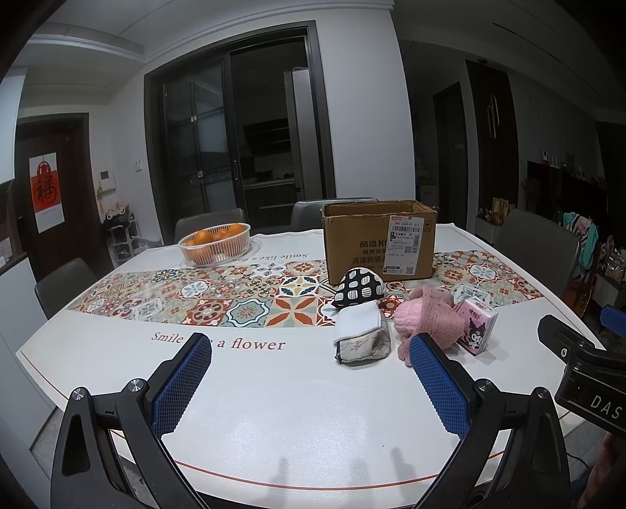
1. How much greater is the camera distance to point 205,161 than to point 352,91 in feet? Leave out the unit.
1.3
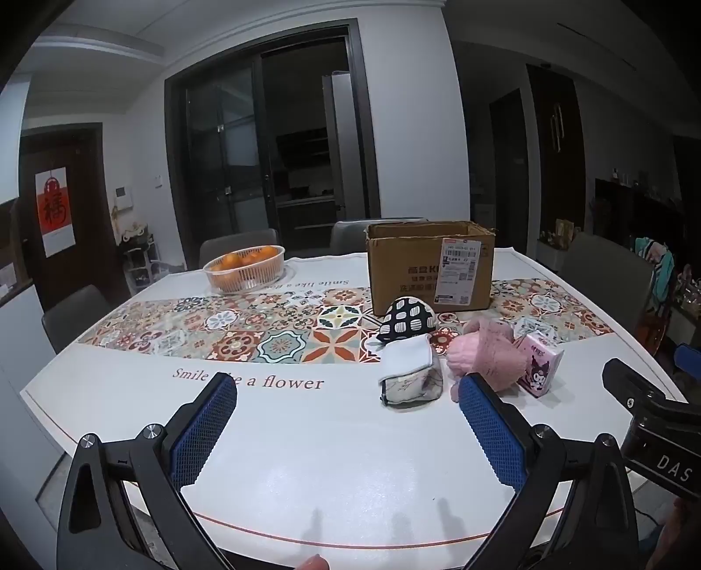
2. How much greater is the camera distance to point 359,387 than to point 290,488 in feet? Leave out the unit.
0.4
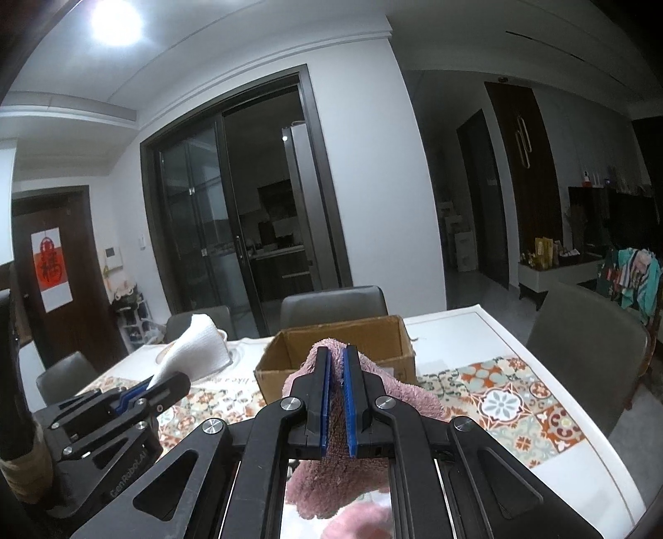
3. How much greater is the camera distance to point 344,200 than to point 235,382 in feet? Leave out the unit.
2.9
